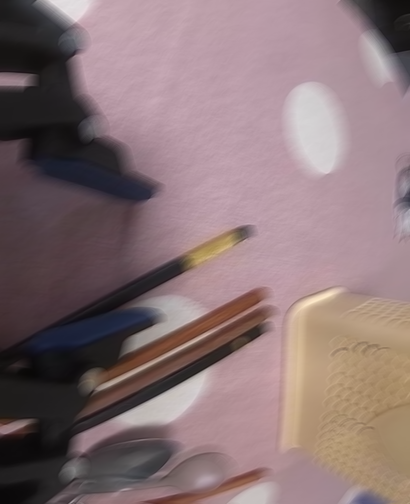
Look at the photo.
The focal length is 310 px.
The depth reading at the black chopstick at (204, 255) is 14.9 cm.
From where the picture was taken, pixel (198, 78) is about 14.0 cm away.
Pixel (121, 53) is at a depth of 11.6 cm.
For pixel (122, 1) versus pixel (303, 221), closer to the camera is pixel (122, 1).
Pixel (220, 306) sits 16.1 cm from the camera.
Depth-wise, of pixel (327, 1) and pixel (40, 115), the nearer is pixel (40, 115).
